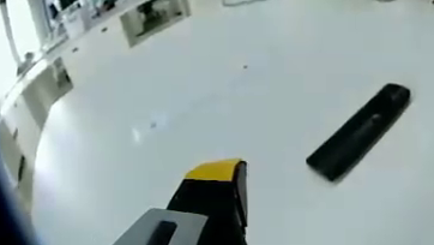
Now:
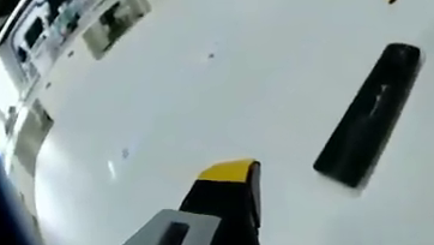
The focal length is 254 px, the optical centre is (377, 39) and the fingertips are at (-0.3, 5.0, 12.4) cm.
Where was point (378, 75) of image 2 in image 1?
[373, 104]
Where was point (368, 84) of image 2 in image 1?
[364, 110]
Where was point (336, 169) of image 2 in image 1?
[323, 165]
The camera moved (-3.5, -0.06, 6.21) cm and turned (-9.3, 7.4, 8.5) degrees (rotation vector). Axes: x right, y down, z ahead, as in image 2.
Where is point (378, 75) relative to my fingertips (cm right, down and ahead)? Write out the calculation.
Same point in image 1: (373, 104)
Lens distortion: small
With the camera's turn undone = (373, 104) rotated by (9.3, -7.4, -8.5) degrees = (347, 64)
Parallax in x = 347 - 378 = -31 px
Pixels from centre = 347 - 377 = -30 px
Depth = (focal length * move right - pixels from centre * move ahead) / parallax = (254 * (-3.5) - (-30) * 6.21) / (-31) = (-889 - (-186.3)) / (-31) = -702.7 / (-31) = 22.7 cm
Right of the camera = (x - centre x) * depth / focal length = (378 - 377) * 22.7 / 254 = 0.1 cm
Down from the camera = (y - centre y) * depth / focal length = (75 - 39) * 22.7 / 254 = 3.2 cm
From the fingertips = (right, down, depth) - fingertips = (0.1, 3.2, 22.7) - (-0.3, 5.0, 12.4) = (0.4, -1.8, 10.3) cm
Between the fingers? no
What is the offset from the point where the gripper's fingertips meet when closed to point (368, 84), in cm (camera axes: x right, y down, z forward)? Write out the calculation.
Same point in image 1: (364, 110)
Lens distortion: small
With the camera's turn undone = (364, 110) rotated by (9.3, -7.4, -8.5) degrees = (339, 71)
Parallax in x = 339 - 368 = -29 px
Pixels from centre = 339 - 377 = -38 px
Depth = (focal length * move right - pixels from centre * move ahead) / parallax = (254 * (-3.5) - (-38) * 6.21) / (-29) = (-889 - (-235.98)) / (-29) = -653.02 / (-29) = 22.5 cm
Right of the camera = (x - centre x) * depth / focal length = (368 - 377) * 22.5 / 254 = -0.8 cm
Down from the camera = (y - centre y) * depth / focal length = (84 - 39) * 22.5 / 254 = 4.0 cm
From the fingertips = (right, down, depth) - fingertips = (-0.8, 4.0, 22.5) - (-0.3, 5.0, 12.4) = (-0.5, -1.0, 10.1) cm
Between the fingers? no
